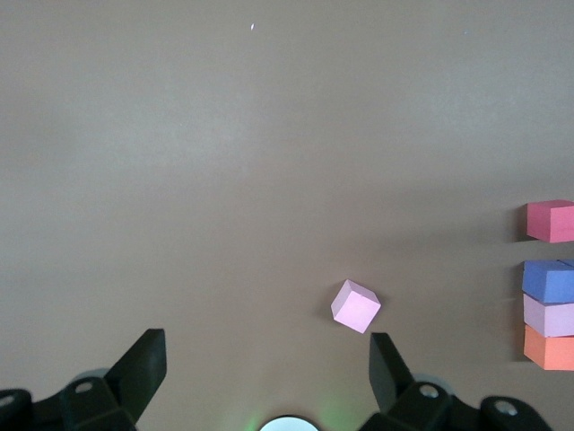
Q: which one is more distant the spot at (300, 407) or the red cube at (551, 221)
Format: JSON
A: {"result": "spot at (300, 407)"}
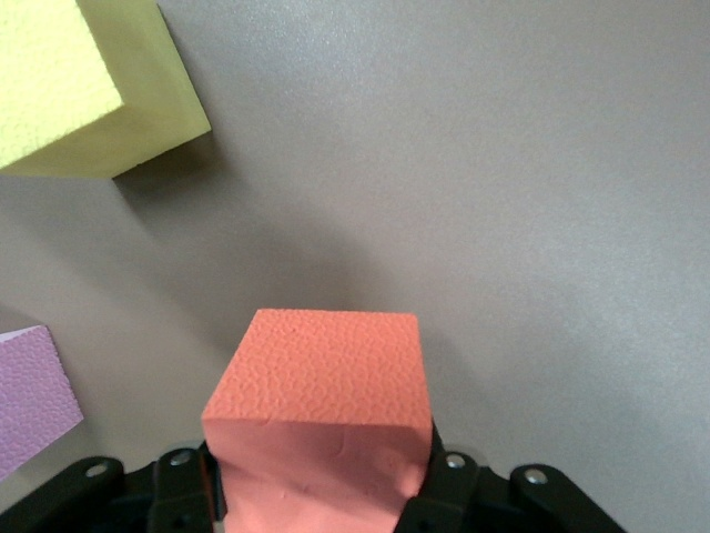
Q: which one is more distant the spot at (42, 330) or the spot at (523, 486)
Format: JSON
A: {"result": "spot at (42, 330)"}
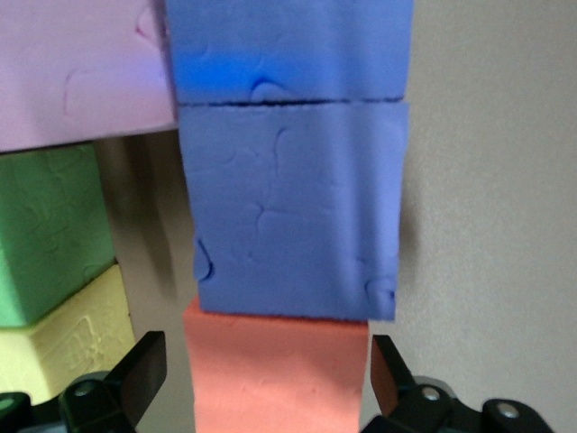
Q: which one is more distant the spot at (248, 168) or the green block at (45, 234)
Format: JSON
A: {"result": "green block at (45, 234)"}
